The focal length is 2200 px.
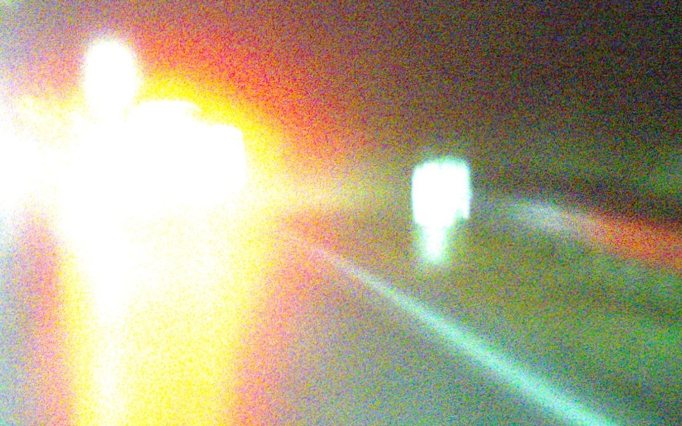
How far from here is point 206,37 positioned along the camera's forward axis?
78.2 metres

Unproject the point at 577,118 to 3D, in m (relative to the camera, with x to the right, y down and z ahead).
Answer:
(4.30, -1.72, 40.28)

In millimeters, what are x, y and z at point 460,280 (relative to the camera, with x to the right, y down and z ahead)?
(1150, 642, 21228)

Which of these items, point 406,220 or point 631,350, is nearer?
point 631,350

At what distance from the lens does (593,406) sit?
1228 cm

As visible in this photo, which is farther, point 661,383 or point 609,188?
point 609,188

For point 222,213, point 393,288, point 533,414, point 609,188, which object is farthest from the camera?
point 609,188

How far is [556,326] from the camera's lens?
16.4 metres

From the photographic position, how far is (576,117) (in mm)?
40379

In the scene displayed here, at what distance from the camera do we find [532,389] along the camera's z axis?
13.2 m

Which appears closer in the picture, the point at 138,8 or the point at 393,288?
the point at 393,288

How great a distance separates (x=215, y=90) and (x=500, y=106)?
33.0m

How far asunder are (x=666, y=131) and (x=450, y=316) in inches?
757

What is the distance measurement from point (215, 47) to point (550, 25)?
3747cm

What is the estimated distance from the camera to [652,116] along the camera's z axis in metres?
37.0

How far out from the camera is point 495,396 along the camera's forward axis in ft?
41.6

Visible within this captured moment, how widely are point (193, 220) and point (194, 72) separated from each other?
50158 mm

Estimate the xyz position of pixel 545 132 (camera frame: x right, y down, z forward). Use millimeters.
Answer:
(3961, -1541, 42744)

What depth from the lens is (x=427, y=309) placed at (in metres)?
18.9

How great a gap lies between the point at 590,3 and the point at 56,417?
3120 cm

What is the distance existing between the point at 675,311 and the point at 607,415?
5.88 m

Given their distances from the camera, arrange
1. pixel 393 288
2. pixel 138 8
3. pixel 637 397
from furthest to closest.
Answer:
1. pixel 138 8
2. pixel 393 288
3. pixel 637 397

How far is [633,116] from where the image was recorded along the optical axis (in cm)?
3689
